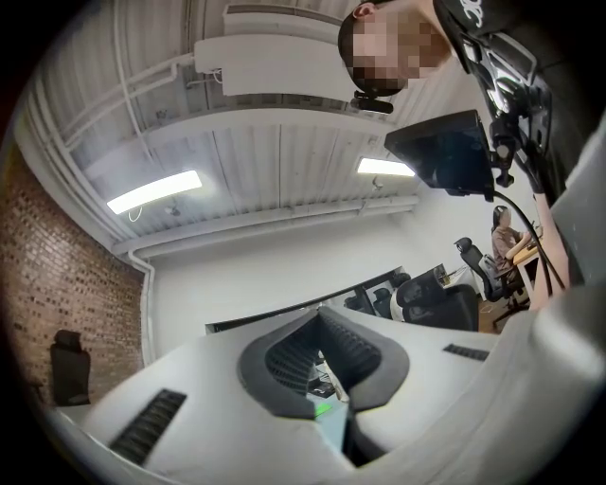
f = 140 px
What is the depth value of the spot at (x=303, y=199)?
A: 8.0 feet
B: 2.1 feet
C: 1.1 feet
D: 4.1 feet
Answer:
A: 8.0 feet
Depth of the spot at (x=257, y=238) from the viewer?
A: 7.9 feet
B: 12.9 feet
Answer:
A: 7.9 feet
Measure the straight-line distance from the spot at (x=303, y=199) to the spot at (x=280, y=198).
A: 1.3 feet
B: 2.7 feet
Answer:
A: 1.3 feet
Work out how far the spot at (x=423, y=230) is from the camera's viewpoint.
A: 8.2 feet
B: 4.3 feet
Answer:
A: 8.2 feet
distance from the spot at (x=383, y=152) to the spot at (x=339, y=174)?
A: 9.3 feet
B: 4.2 feet
C: 2.8 feet
D: 6.2 feet
Answer:
C: 2.8 feet
Estimate depth: the spot at (x=383, y=152).
A: 12.1 feet
B: 6.4 feet
C: 3.4 feet
Answer:
B: 6.4 feet
The spot at (x=258, y=277) and the spot at (x=257, y=238): distance?
A: 1.0 feet
B: 3.4 feet
C: 2.3 feet
D: 1.5 feet
Answer:
C: 2.3 feet
